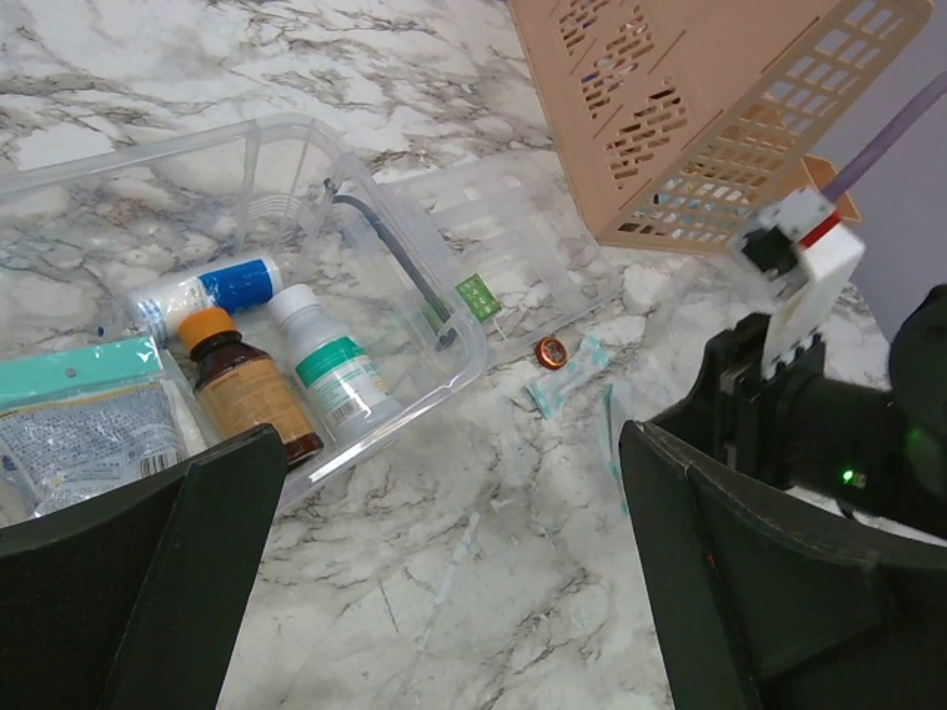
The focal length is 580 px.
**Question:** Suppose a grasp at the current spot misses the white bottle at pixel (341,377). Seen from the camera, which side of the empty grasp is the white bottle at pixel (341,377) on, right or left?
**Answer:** Left

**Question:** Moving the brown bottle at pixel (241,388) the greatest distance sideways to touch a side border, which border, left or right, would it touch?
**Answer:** Right

